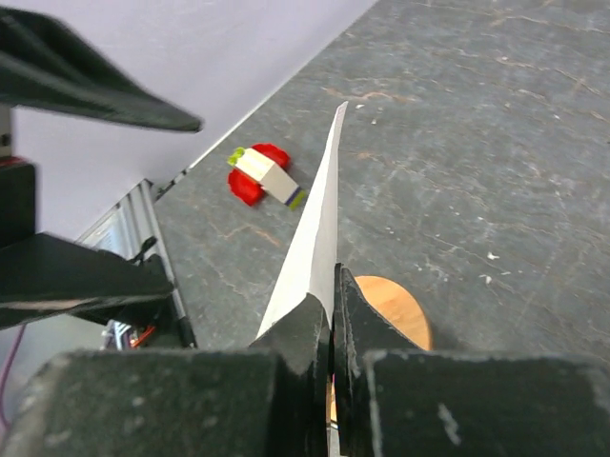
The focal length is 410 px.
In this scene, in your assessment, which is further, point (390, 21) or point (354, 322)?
point (390, 21)

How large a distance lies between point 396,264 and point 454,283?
0.225ft

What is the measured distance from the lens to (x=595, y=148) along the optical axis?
0.394m

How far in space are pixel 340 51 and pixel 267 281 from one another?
1.366ft

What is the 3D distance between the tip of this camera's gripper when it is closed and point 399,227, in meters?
0.341

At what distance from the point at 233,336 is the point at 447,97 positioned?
1.368 feet

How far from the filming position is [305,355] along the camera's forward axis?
0.241 ft

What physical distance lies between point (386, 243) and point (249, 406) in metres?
0.454

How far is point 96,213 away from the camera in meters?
0.846

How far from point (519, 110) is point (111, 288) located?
46.2cm

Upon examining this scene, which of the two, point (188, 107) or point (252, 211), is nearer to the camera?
point (252, 211)

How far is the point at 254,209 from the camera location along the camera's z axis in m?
0.625

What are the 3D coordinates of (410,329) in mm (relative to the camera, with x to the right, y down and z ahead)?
(82, 79, 314)

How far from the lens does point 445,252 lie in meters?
0.430

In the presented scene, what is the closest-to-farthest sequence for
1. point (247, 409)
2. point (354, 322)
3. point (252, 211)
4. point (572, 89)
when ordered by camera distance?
point (247, 409), point (354, 322), point (572, 89), point (252, 211)

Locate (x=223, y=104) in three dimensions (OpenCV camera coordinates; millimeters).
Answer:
(-155, -240, 809)

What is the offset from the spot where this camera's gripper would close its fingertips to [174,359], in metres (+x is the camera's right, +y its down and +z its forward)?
(-0.021, -0.006, -0.114)

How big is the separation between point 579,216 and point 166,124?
1.252 ft

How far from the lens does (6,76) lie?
13.7 cm

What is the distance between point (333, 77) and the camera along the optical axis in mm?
676

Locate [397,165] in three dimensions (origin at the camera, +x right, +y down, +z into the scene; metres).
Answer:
(0.120, -0.081, 0.520)

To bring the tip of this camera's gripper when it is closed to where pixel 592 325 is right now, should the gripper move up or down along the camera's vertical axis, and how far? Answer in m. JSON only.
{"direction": "down", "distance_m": 0.065}

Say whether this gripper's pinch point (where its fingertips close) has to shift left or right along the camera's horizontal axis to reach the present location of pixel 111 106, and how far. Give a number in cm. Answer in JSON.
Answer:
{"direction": "left", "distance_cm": 7.8}

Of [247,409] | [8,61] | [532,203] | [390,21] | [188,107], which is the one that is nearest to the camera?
[247,409]

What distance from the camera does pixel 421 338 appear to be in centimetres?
30.6

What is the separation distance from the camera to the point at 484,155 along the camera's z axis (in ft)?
1.506

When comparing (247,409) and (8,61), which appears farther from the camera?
(8,61)
